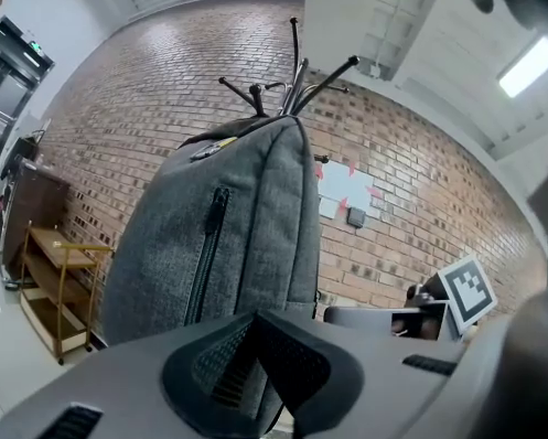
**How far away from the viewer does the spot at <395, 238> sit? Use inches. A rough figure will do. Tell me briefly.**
About 31 inches.

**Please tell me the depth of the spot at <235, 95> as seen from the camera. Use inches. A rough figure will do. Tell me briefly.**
Around 37 inches.

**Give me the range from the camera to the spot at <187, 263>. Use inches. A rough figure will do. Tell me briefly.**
It's about 5 inches away.

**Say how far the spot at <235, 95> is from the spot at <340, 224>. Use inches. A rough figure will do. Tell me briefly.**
Around 40 inches.

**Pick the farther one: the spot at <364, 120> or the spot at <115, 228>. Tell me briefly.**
Farther: the spot at <364, 120>

